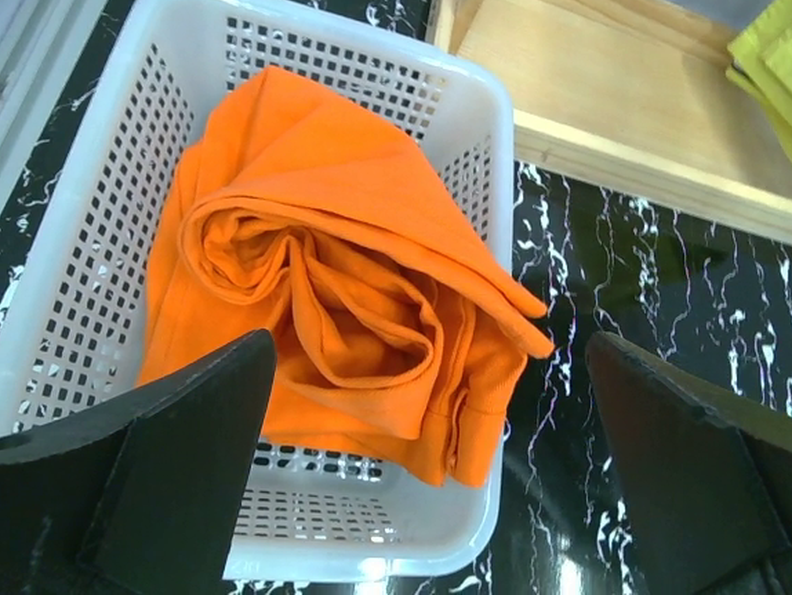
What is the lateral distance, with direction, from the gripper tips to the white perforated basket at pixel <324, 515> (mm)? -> That's 69 millimeters to the left.
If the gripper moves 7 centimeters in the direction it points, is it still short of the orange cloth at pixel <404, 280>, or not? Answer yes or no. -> yes
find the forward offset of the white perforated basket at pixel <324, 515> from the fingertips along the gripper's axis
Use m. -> Approx. 0.013 meters.
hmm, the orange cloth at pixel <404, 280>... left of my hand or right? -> The orange cloth at pixel <404, 280>? left.
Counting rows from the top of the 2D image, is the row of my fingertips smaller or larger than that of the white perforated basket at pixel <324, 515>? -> The row number is smaller for the fingertips.
